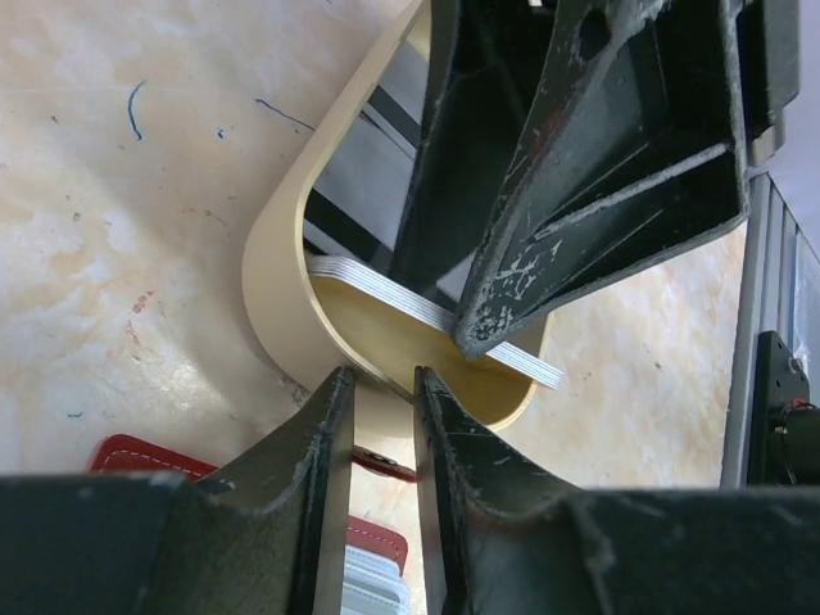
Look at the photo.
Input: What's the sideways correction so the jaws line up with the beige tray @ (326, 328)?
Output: Probably 1.4 centimetres to the left.
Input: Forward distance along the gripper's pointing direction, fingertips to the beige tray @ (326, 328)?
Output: The beige tray @ (326, 328): 0.5 centimetres.
